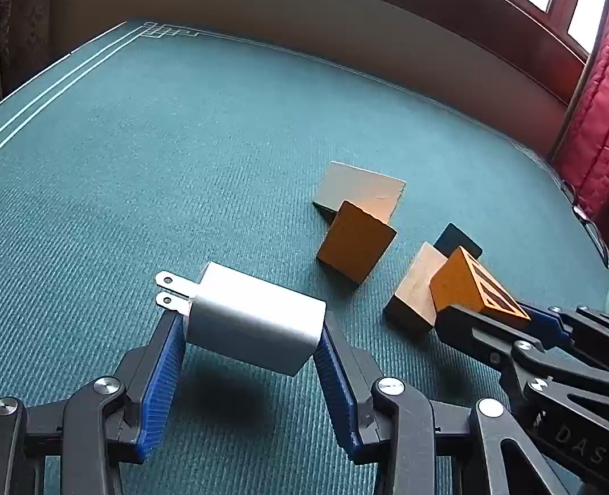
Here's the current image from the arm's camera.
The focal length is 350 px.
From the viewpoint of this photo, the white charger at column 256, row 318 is 10.6 cm away.
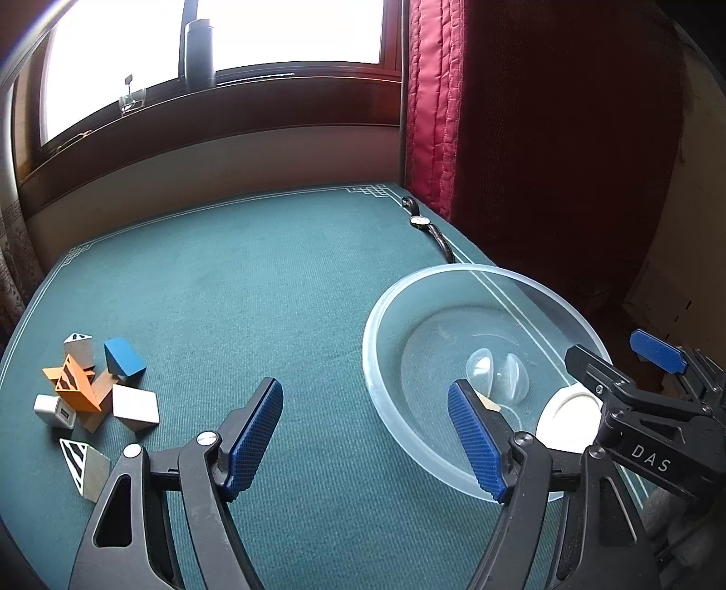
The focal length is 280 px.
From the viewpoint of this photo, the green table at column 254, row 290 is 27.2 cm away.
